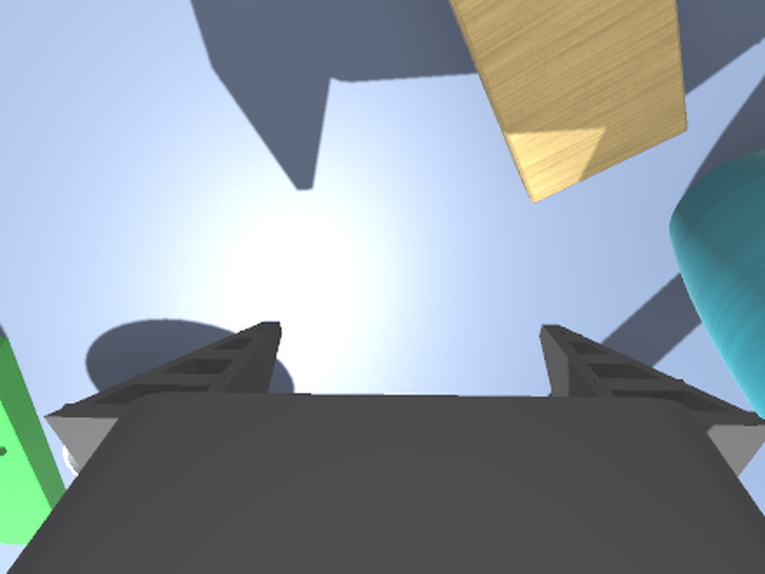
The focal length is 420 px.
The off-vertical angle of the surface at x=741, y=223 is 9°.
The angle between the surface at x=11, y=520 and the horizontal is 0°.
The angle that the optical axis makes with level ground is 49°.
